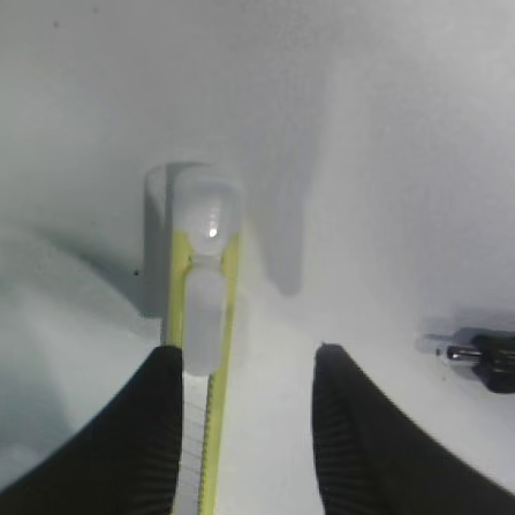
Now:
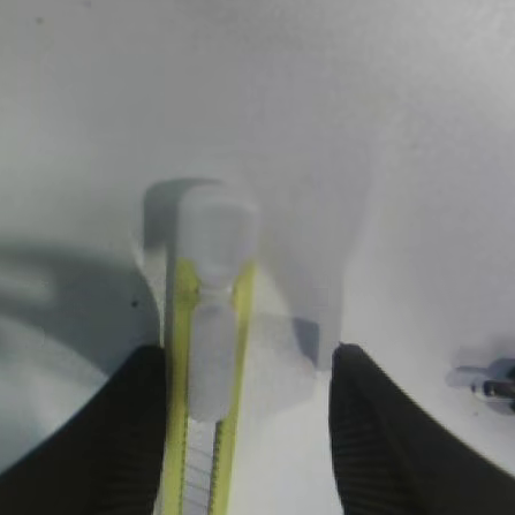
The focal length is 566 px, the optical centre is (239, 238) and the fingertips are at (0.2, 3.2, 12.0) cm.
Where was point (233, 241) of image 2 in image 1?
[221, 217]
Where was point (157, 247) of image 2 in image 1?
[155, 222]
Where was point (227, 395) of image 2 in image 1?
[217, 351]
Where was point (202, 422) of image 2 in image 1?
[197, 376]
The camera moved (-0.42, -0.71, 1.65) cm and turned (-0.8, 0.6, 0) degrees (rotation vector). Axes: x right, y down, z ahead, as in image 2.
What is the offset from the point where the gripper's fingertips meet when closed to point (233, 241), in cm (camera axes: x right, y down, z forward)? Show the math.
Same point in image 1: (221, 217)
Lens distortion: small
Corrected for the turn = (221, 217) rotated by (0.8, -0.6, 0) degrees = (215, 209)
Disparity in y = 209 - 241 = -32 px
Pixels from centre = 209 - 238 = -29 px
Depth = (focal length × move down - pixels from centre × move ahead) / disparity = (566 × (-0.71) - (-29) × 1.65) / (-32) = (-401.86 - (-47.85)) / (-32) = -354.01 / (-32) = 11.1 cm
Right of the camera = (x - centre x) × depth / focal length = (233 - 239) × 11.1 / 566 = -0.1 cm
Down from the camera = (y - centre y) × depth / focal length = (241 - 238) × 11.1 / 566 = 0.1 cm
From the fingertips = (right, down, depth) - fingertips = (-0.1, 0.1, 11.1) - (0.2, 3.2, 12.0) = (-0.3, -3.1, -0.9) cm
Is that point where the fingertips would close? no
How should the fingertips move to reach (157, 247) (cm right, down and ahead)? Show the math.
Same point in image 1: (155, 222)
Lens distortion: small
Corrected for the turn = (155, 222) rotated by (0.8, -0.6, 0) degrees = (149, 214)
Disparity in y = 214 - 247 = -33 px
Pixels from centre = 214 - 238 = -24 px
Depth = (focal length × move down - pixels from centre × move ahead) / disparity = (566 × (-0.71) - (-24) × 1.65) / (-33) = (-401.86 - (-39.6)) / (-33) = -362.26 / (-33) = 11.0 cm
Right of the camera = (x - centre x) × depth / focal length = (157 - 239) × 11.0 / 566 = -1.6 cm
Down from the camera = (y - centre y) × depth / focal length = (247 - 238) × 11.0 / 566 = 0.2 cm
From the fingertips = (right, down, depth) - fingertips = (-1.6, 0.2, 11.0) - (0.2, 3.2, 12.0) = (-1.8, -3.0, -1.0) cm
Is that point where the fingertips would close? no
